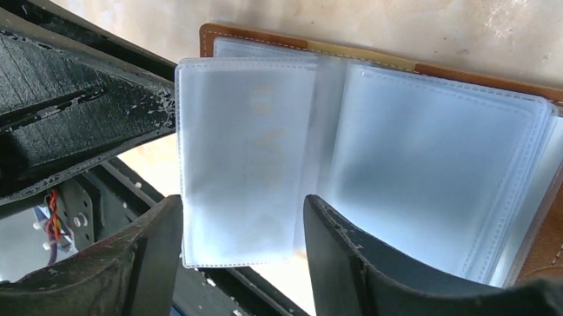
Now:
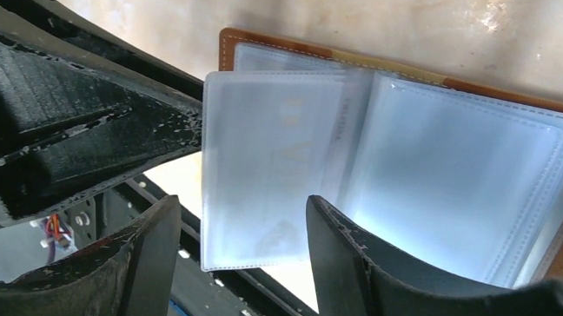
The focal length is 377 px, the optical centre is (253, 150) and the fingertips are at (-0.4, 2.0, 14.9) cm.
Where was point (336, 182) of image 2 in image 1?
[314, 173]
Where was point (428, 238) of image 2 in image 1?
[405, 230]
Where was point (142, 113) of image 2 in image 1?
[115, 94]
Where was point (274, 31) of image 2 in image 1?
[252, 25]
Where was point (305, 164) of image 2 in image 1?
[280, 154]
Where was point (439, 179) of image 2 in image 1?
[413, 168]
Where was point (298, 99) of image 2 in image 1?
[268, 86]
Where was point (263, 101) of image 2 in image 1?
[235, 88]
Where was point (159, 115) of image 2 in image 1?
[131, 97]
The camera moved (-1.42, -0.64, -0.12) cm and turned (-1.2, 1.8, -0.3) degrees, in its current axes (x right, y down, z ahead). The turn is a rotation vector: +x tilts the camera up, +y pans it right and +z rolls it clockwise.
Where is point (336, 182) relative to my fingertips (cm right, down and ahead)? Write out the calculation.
Same point in image 1: (314, 173)
Lens distortion: small
Without the rotation = (314, 173) rotated by (1.2, -1.8, 0.3) degrees = (302, 165)
Disparity in x = 302 − 336 = -34 px
Pixels from centre = 302 − 253 = 49 px
Depth = (focal length × move right − pixels from centre × move ahead) ÷ disparity = (377 × (-1.42) − 49 × (-0.12)) ÷ (-34) = (-535.34 − (-5.88)) ÷ (-34) = -529.46 ÷ (-34) = 15.6 cm
Right of the camera = (x − centre x) × depth ÷ focal length = (336 − 253) × 15.6 ÷ 377 = 3.4 cm
Down from the camera = (y − centre y) × depth ÷ focal length = (182 − 150) × 15.6 ÷ 377 = 1.3 cm
From the fingertips = (right, down, depth) − fingertips = (3.4, 1.3, 15.6) − (-0.4, 2.0, 14.9) = (3.8, -0.7, 0.7) cm
Between the fingers? maybe
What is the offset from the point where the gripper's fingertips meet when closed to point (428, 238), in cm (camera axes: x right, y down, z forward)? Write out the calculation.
Same point in image 1: (405, 230)
Lens distortion: small
Without the rotation = (405, 230) rotated by (1.2, -1.8, 0.3) degrees = (390, 222)
Disparity in x = 390 − 428 = -38 px
Pixels from centre = 390 − 253 = 137 px
Depth = (focal length × move right − pixels from centre × move ahead) ÷ disparity = (377 × (-1.42) − 137 × (-0.12)) ÷ (-38) = (-535.34 − (-16.44)) ÷ (-38) = -518.9 ÷ (-38) = 13.7 cm
Right of the camera = (x − centre x) × depth ÷ focal length = (428 − 253) × 13.7 ÷ 377 = 6.4 cm
Down from the camera = (y − centre y) × depth ÷ focal length = (238 − 150) × 13.7 ÷ 377 = 3.2 cm
From the fingertips = (right, down, depth) − fingertips = (6.4, 3.2, 13.7) − (-0.4, 2.0, 14.9) = (6.8, 1.2, -1.2) cm
Between the fingers? no
